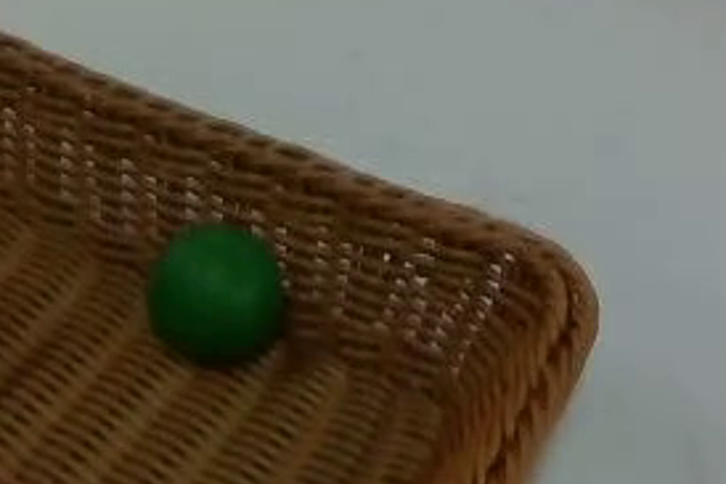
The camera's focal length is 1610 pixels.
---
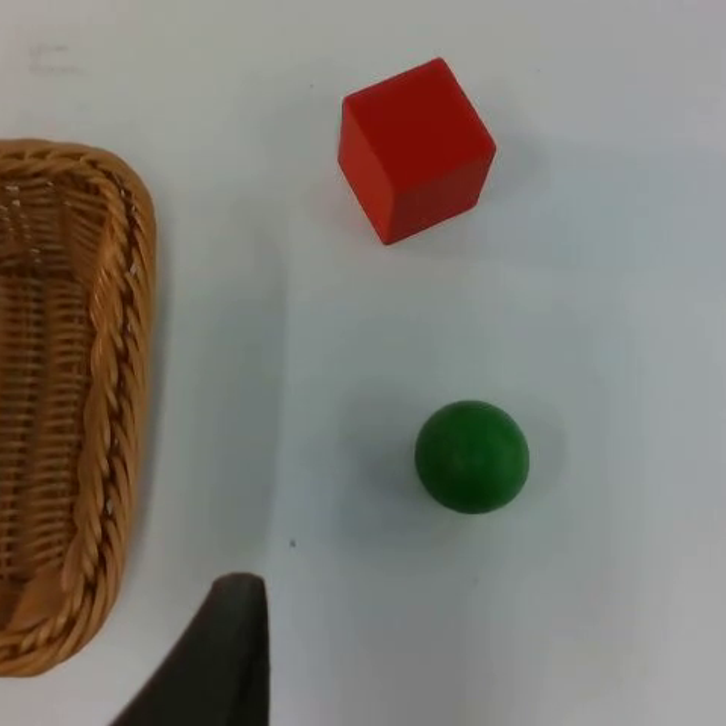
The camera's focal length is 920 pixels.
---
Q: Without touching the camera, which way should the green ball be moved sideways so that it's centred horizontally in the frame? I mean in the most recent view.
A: Left.
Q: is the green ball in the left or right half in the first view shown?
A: Left.
